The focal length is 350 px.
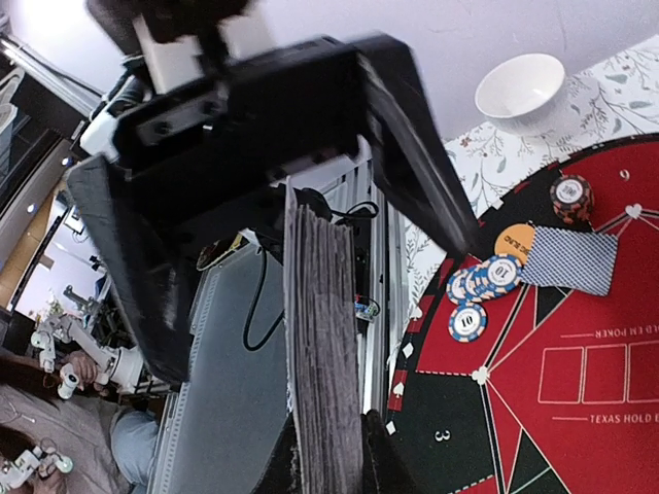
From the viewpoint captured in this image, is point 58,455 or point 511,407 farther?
point 58,455

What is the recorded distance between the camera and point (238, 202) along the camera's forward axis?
147mm

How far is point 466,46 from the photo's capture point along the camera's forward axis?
41.5 centimetres

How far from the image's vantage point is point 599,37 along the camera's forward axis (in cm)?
34.7

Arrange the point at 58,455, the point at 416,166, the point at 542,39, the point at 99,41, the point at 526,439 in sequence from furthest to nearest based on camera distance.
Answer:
the point at 58,455
the point at 99,41
the point at 542,39
the point at 526,439
the point at 416,166

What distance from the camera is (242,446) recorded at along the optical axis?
0.44m

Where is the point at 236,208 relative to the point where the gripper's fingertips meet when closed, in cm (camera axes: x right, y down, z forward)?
(-4.2, -6.8, 5.5)

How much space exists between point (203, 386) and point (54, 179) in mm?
4568

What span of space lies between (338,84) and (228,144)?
0.05 m

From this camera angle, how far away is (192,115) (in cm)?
12.2

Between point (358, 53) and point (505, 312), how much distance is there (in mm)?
266

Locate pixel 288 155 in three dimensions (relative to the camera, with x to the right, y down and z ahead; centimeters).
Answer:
(-1.8, -3.8, 14.7)

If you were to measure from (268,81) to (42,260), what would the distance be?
363.9 cm

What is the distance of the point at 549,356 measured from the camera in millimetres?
240

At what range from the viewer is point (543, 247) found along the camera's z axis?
0.29 m

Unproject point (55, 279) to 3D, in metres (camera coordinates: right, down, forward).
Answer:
(-2.632, 0.327, 2.628)

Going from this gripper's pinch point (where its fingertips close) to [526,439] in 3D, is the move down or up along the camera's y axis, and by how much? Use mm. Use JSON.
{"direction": "down", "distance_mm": 100}

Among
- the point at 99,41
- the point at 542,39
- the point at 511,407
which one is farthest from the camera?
the point at 99,41

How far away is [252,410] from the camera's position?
468 millimetres

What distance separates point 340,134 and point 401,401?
273mm

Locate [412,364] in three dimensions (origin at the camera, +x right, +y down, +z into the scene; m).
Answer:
(0.082, 0.120, 0.334)

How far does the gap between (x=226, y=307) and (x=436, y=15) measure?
0.65 metres

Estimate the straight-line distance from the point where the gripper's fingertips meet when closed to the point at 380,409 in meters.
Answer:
0.27

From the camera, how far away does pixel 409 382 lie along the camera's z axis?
32.4 cm

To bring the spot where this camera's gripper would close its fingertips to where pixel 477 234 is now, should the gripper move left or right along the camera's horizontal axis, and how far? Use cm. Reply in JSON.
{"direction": "right", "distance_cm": 4.0}

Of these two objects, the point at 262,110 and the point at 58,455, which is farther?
the point at 58,455

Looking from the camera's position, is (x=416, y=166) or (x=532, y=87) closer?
(x=416, y=166)
